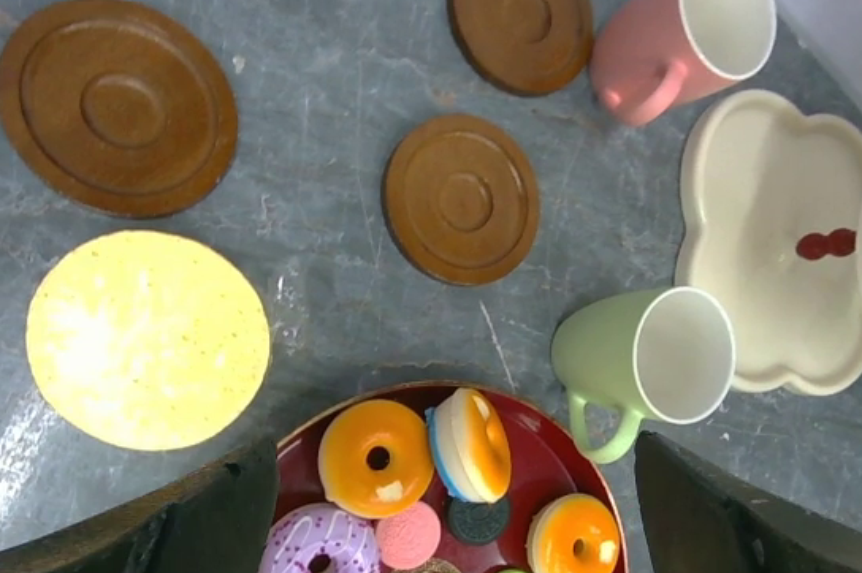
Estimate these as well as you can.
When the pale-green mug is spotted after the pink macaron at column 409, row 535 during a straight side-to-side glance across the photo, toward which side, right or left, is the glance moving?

Right

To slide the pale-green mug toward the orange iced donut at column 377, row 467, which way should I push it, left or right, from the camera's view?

Left

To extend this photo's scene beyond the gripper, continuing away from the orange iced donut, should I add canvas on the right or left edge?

Right

